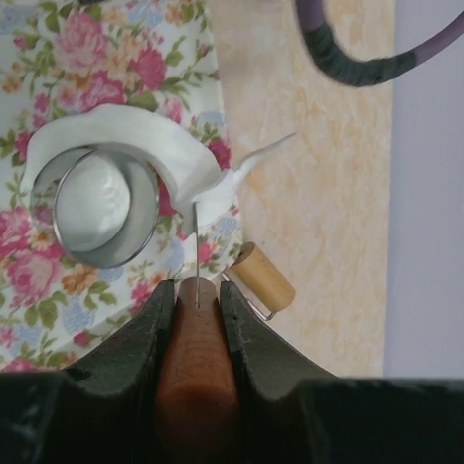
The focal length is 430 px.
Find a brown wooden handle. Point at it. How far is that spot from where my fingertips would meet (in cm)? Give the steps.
Where the fingertips would meet: at (200, 288), depth ≈ 14.9 cm
Brown wooden handle: at (198, 408), depth ≈ 7.4 cm
Forward = object depth - fingertip depth = 7.4 - 14.9 = -7.5 cm
Right of the fingertips ≈ 0.2 cm
Down from the fingertips ≈ 1.1 cm
Straight-line distance = √(forward² + right² + down²) = √((-7.5)² + 0.2² + 1.1²) = 7.6 cm
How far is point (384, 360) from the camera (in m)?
0.687
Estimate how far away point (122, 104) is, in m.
0.277
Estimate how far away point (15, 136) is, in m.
0.237
